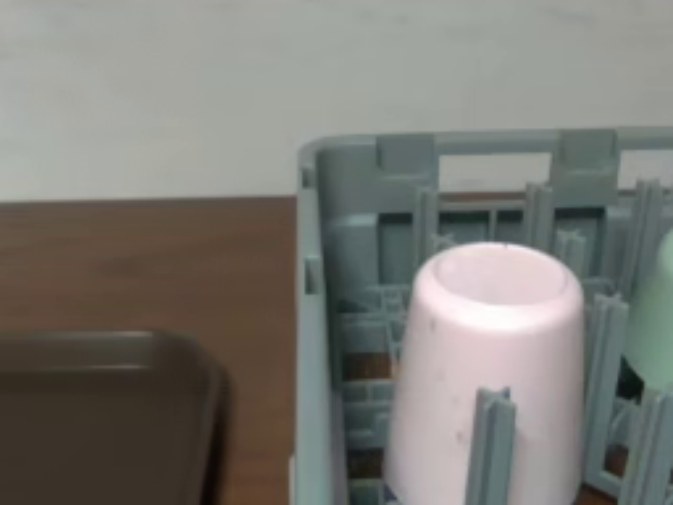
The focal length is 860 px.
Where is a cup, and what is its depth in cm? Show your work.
Location: (490, 337)
Edge pixels: (395, 384), (581, 390)
Apparent size = √((581 - 395)² + (390 - 384)²) = 186 px
Physical size ≈ 6.2 cm
Depth = focal length · physical size / apparent size = 860 · 6.2 / 186 = 28.7 cm
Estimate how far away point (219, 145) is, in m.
0.604
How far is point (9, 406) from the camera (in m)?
0.402
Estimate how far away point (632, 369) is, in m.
0.341
